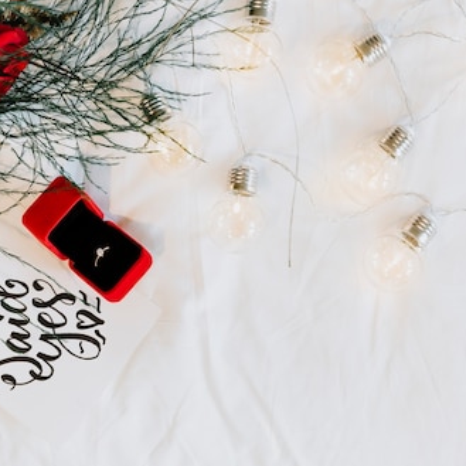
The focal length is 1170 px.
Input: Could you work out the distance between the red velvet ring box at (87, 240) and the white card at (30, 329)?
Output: 0.074 metres
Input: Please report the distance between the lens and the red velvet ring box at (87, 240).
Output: 0.752 metres
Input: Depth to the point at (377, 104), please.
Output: 0.760 metres
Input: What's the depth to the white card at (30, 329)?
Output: 0.770 metres
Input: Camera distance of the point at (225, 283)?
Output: 0.762 metres
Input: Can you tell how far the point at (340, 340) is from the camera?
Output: 0.758 metres
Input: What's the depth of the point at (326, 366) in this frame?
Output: 0.758 metres
